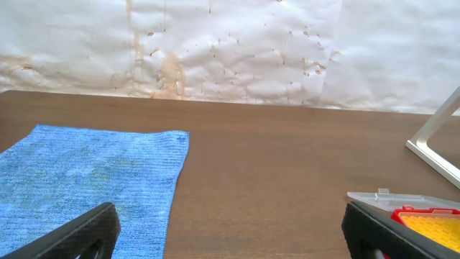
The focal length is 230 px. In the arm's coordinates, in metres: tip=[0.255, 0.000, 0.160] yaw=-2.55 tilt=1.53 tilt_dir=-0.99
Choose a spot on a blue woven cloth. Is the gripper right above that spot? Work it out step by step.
Blue woven cloth: pixel (72, 168)
Spot straight below the gripper: below the image
Offset right in the image ~ -0.234 m
Offset up in the image ~ 0.199 m
Image right, in the arm's axes = (cos(yaw), sin(yaw)) = (cos(-2.55), sin(-2.55)) = (-0.830, -0.558)
Image up, in the arm's axes = (-sin(yaw), cos(yaw)) = (0.558, -0.830)
Move = offset right * image right + offset up * image up = -0.234 * (-0.830, -0.558) + 0.199 * (0.558, -0.830) = (0.305, -0.035) m
Target = tip + move = (0.255, 0.000) + (0.305, -0.035) = (0.560, -0.035) m
Distance to move = sqrt(0.305**2 + (-0.035)**2) = 0.307 m
Lined up (within 0.02 m)? 0.307 >= 0.02, so no
